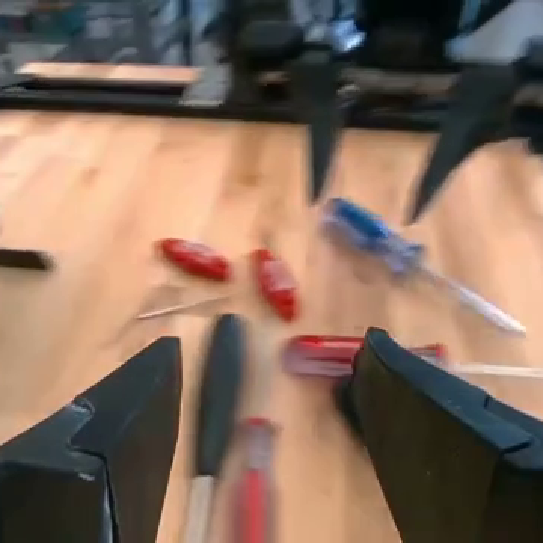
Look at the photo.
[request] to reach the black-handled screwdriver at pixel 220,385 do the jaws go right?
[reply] No.
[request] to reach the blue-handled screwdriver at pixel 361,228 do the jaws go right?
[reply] Yes.
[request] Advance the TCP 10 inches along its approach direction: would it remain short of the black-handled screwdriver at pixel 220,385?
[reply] No.
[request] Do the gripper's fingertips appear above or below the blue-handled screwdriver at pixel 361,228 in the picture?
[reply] Below.
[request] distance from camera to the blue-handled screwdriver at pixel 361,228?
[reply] 17.2 inches.
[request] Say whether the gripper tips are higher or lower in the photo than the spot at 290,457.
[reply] Higher.
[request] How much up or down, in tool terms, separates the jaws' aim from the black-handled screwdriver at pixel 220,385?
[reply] Down by 4.6 inches.
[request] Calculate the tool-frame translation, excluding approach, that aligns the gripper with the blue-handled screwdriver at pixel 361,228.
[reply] Right by 4.4 inches, down by 2.1 inches.
